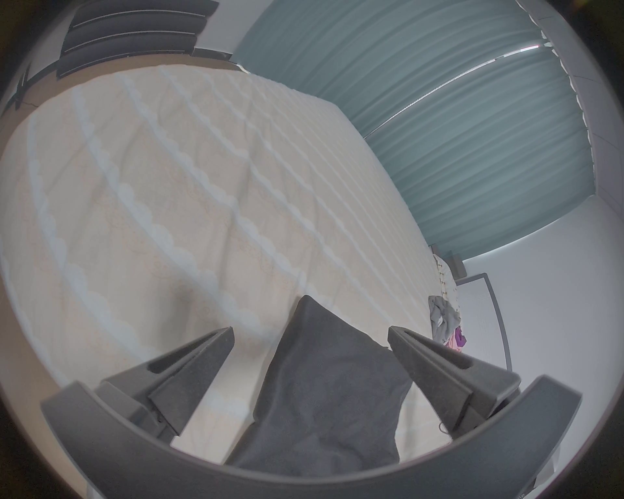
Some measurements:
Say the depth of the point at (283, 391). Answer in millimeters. around 128mm
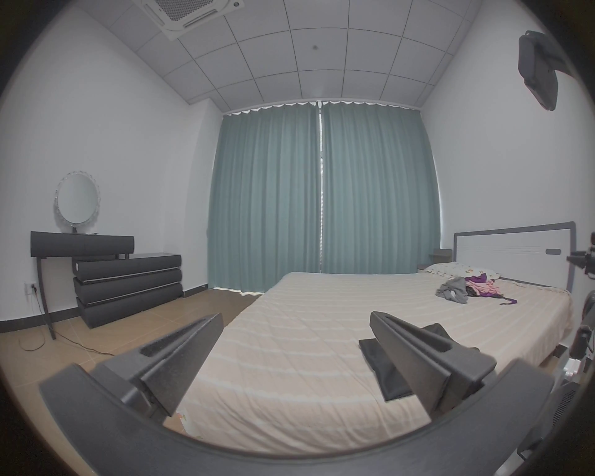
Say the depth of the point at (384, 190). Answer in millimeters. around 1871mm
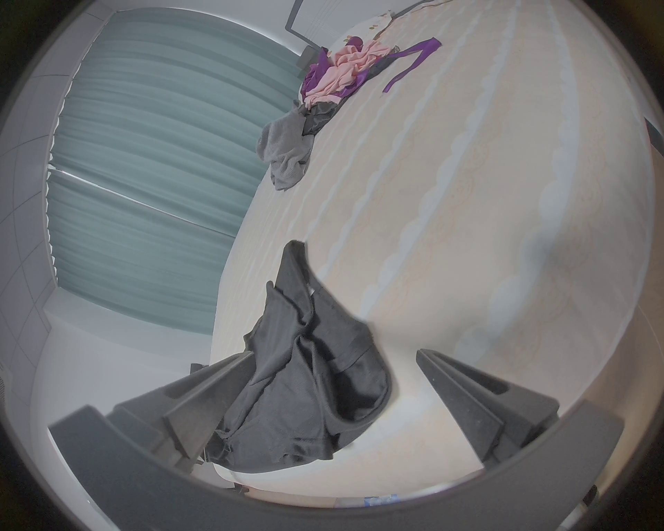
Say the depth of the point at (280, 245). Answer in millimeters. around 336mm
